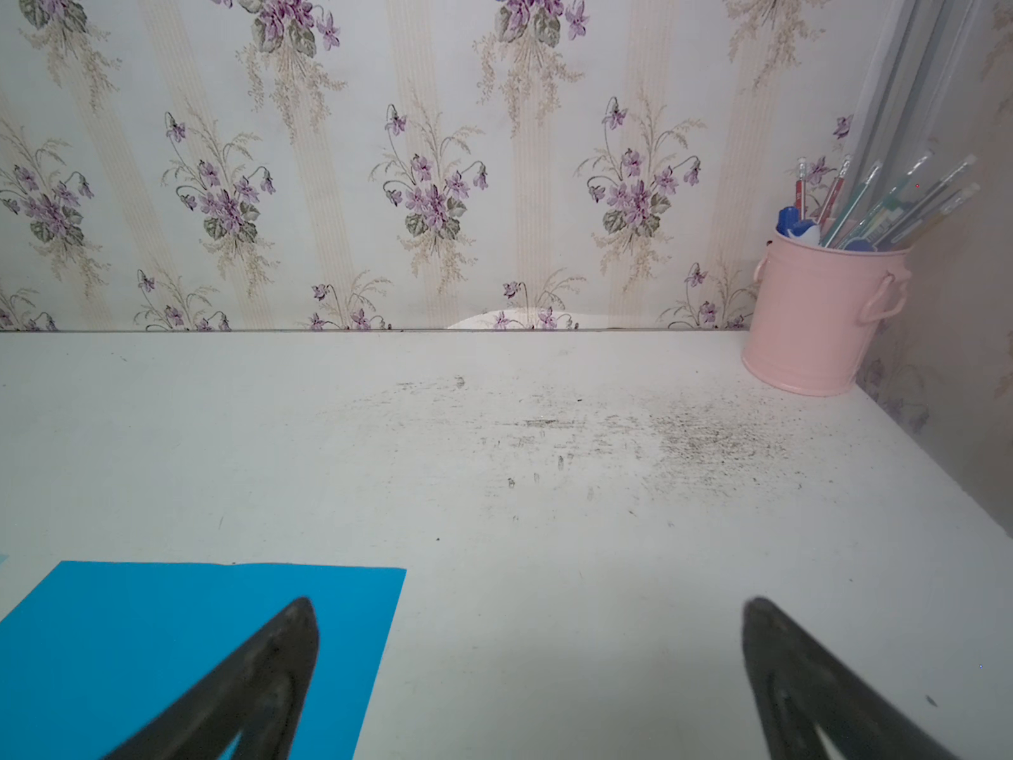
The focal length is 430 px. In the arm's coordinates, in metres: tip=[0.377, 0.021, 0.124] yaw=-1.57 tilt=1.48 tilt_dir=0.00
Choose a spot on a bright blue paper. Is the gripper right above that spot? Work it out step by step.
Bright blue paper: at (138, 644)
Where the gripper would land: below the picture
Offset right in the picture ≈ -0.201 m
Offset up in the picture ≈ 0.062 m
Picture right, in the arm's axes = (cos(yaw), sin(yaw)) = (cos(-1.57), sin(-1.57)) = (0.001, -1.000)
Picture up, in the arm's axes = (-sin(yaw), cos(yaw)) = (1.000, 0.001)
Move = offset right * picture right + offset up * picture up = -0.201 * (0.001, -1.000) + 0.062 * (1.000, 0.001) = (0.062, 0.201) m
New position = tip + move = (0.377, 0.021) + (0.062, 0.201) = (0.439, 0.222) m
Length of the move = sqrt(0.062^2 + 0.201^2) = 0.210 m
Lined up (within 0.02 m)? 0.210 >= 0.02, so no
